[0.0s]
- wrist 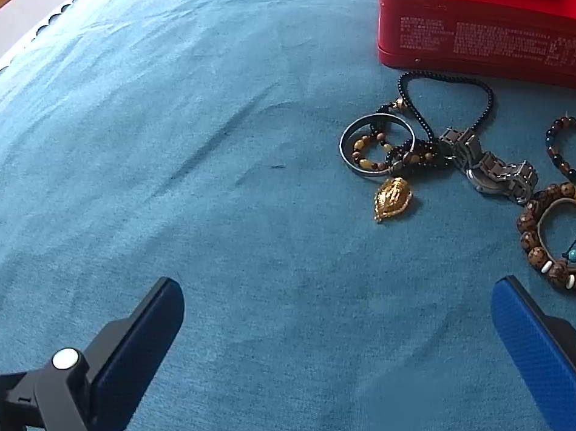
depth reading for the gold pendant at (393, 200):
21 cm.
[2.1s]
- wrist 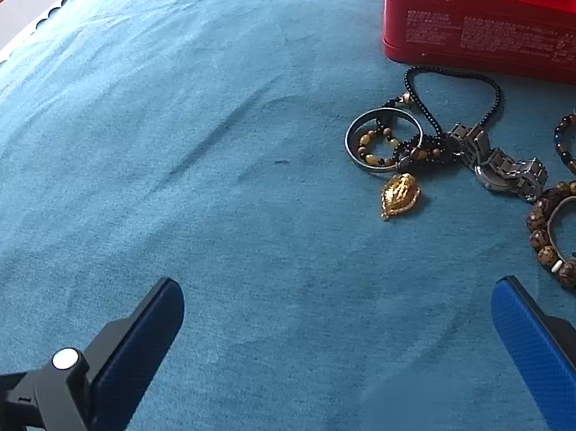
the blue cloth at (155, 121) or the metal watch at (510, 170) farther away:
The blue cloth.
